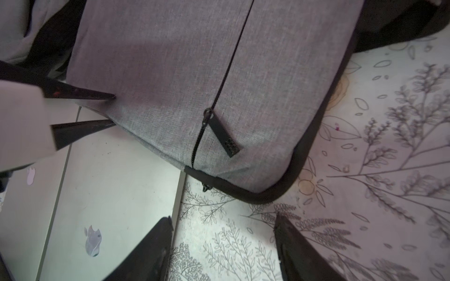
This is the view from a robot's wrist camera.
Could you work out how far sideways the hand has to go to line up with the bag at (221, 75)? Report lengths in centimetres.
0.2 centimeters left

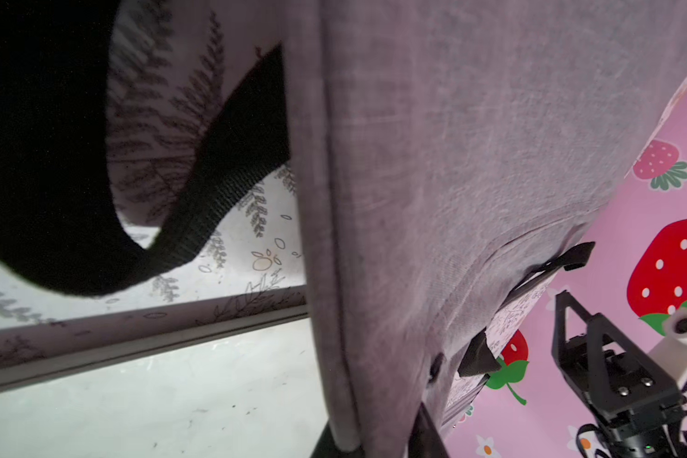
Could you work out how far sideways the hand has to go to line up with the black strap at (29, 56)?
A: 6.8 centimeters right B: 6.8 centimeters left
B

